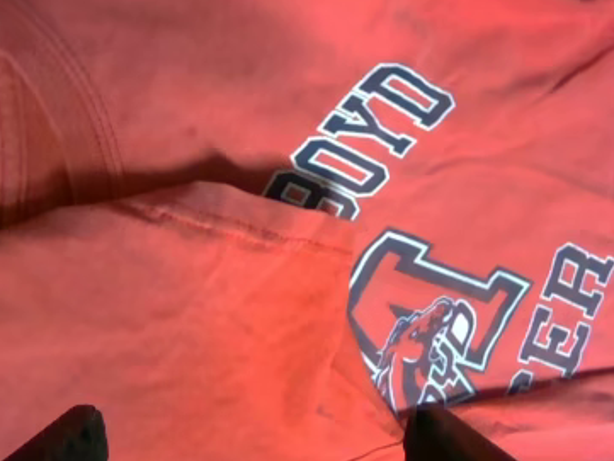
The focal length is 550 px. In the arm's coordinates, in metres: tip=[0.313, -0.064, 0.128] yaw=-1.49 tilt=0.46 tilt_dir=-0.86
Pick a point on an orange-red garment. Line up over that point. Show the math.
Orange-red garment: pixel (509, 92)
Going straight down, the gripper lands at: (135, 271)
Error right in the picture ≈ 0.185 m
Error up in the picture ≈ 0.070 m
Picture right, in the arm's axes = (cos(yaw), sin(yaw)) = (cos(-1.49), sin(-1.49)) = (0.081, -0.997)
Picture up, in the arm's axes = (-sin(yaw), cos(yaw)) = (0.997, 0.081)
Move = error right · picture right + error up · picture up = 0.185 · (0.081, -0.997) + 0.070 · (0.997, 0.081) = (0.085, -0.179) m
New position = tip + move = (0.313, -0.064) + (0.085, -0.179) = (0.398, -0.243) m
Distance to move = √(0.085² + (-0.179)²) = 0.198 m
Lined up before the move (within 0.02 m)? 0.198 ≥ 0.02, so no
